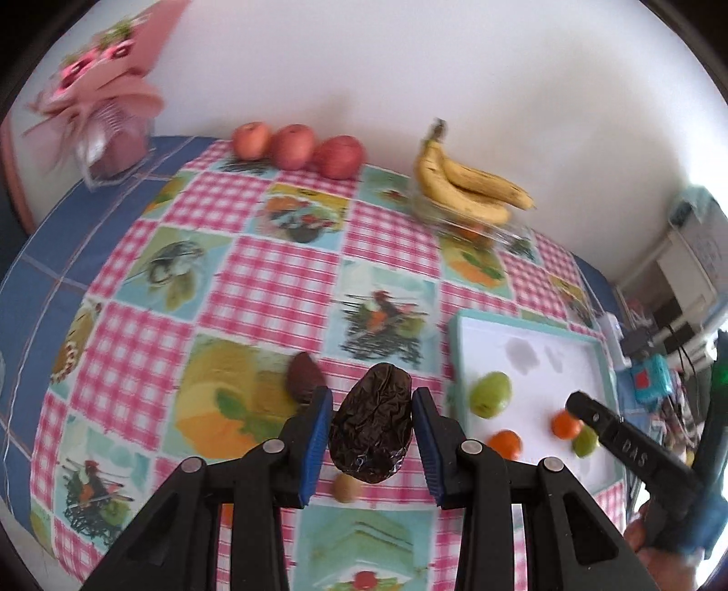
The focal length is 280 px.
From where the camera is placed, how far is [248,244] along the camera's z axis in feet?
0.953

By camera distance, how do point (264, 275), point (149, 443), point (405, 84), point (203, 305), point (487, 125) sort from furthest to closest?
point (487, 125) > point (405, 84) > point (264, 275) > point (203, 305) > point (149, 443)

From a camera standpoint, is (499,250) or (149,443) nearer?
(149,443)

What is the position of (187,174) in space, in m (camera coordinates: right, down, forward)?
(-0.284, -0.228, 0.325)

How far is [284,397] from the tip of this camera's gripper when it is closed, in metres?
0.121

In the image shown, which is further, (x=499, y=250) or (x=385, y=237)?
(x=499, y=250)

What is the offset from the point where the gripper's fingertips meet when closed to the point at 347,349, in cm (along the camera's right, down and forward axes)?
(-2.0, -0.7, 13.2)

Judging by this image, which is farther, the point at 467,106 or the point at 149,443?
the point at 467,106

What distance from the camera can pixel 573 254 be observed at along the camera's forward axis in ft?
1.764

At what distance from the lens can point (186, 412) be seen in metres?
0.189

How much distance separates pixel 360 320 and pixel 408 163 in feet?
1.123

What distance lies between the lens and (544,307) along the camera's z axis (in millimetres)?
372

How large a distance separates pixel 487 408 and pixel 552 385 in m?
0.150

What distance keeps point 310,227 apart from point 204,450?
270mm

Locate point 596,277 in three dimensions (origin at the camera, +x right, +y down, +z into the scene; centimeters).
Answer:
(57.9, -10.7, 53.1)

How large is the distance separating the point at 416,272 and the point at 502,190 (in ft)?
0.681

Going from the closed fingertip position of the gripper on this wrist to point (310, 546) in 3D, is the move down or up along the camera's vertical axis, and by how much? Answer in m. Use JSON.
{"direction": "down", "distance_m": 0.142}

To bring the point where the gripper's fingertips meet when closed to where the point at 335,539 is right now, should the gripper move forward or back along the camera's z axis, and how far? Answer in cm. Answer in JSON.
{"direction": "forward", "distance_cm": 4.0}

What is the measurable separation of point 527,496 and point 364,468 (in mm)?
65

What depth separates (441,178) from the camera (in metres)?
0.332

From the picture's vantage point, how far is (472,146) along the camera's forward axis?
0.403 meters

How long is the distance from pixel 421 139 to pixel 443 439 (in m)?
0.490

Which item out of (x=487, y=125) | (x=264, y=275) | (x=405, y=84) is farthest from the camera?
(x=487, y=125)

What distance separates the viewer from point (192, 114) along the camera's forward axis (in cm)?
35.8

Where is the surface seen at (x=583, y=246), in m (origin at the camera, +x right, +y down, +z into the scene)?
(0.529, -0.181, 0.522)

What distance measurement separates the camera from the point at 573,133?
32.5cm

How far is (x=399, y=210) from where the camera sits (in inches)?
15.85
